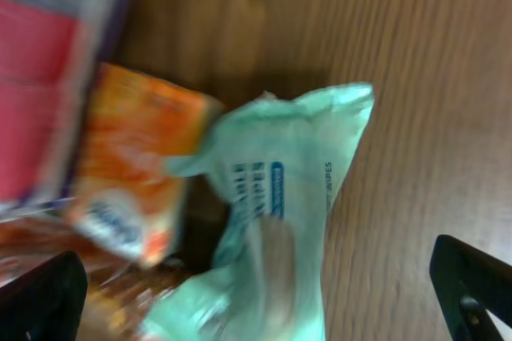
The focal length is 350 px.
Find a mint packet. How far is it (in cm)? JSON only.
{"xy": [275, 157], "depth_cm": 13.3}
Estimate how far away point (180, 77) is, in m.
0.164
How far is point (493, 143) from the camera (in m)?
0.134
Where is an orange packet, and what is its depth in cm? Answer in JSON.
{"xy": [149, 118], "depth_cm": 14.3}
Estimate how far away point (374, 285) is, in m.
0.148
